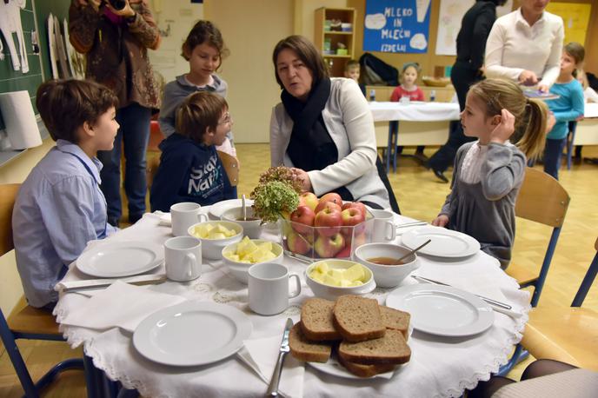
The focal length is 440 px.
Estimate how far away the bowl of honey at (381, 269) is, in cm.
106.7
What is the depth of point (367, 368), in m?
0.722
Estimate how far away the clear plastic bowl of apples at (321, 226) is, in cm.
113.4
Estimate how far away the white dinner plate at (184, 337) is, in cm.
81.6
